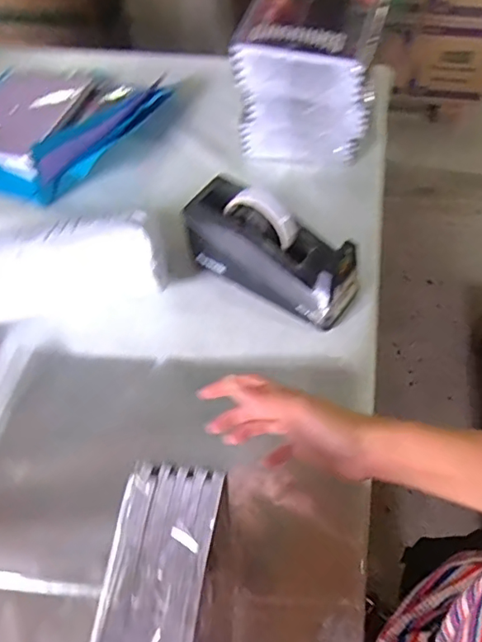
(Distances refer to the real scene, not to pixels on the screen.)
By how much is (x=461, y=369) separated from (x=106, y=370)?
3.734 feet

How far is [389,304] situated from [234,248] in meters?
1.060

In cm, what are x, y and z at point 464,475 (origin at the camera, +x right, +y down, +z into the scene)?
(15.4, 10.7, 34.6)

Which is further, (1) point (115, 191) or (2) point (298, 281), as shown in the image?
(1) point (115, 191)

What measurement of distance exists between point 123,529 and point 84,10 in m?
1.677

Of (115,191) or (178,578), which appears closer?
(178,578)

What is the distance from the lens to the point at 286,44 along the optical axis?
62.1 centimetres

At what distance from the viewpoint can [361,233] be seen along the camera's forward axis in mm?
693

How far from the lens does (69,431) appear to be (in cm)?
55.0

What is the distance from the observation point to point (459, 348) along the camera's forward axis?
1486 millimetres

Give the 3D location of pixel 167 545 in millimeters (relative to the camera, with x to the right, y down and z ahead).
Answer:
(-42, 130, 294)

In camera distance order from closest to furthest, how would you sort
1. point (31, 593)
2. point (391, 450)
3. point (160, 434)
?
point (391, 450) < point (31, 593) < point (160, 434)

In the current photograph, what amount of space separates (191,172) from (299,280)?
11.91 inches

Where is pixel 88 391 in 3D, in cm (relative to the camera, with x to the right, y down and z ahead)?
(-16.4, 7.7, 56.5)

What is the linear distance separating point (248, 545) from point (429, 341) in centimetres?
115.7

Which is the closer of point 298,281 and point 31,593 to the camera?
point 31,593

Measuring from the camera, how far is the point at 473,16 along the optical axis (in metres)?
1.727

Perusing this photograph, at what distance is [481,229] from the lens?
1681 millimetres

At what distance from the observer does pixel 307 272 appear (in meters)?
0.568

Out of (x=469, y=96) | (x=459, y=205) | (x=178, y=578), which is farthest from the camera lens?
(x=469, y=96)

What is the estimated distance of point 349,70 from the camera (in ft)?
1.990

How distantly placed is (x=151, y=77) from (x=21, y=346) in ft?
1.646

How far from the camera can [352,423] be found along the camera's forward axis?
1.213ft
